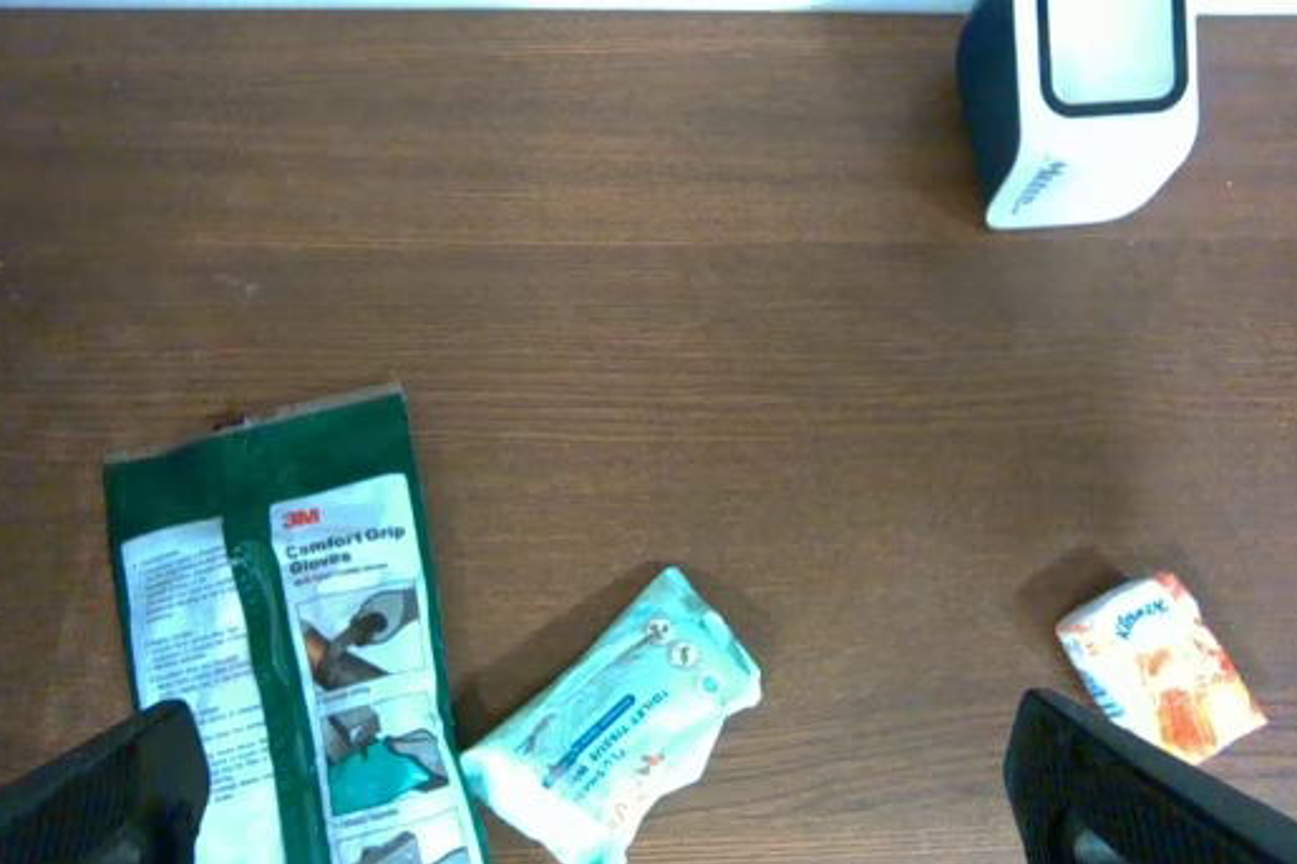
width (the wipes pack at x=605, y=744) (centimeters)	6.2
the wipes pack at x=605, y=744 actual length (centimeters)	11.5
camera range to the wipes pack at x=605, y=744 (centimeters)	31.9
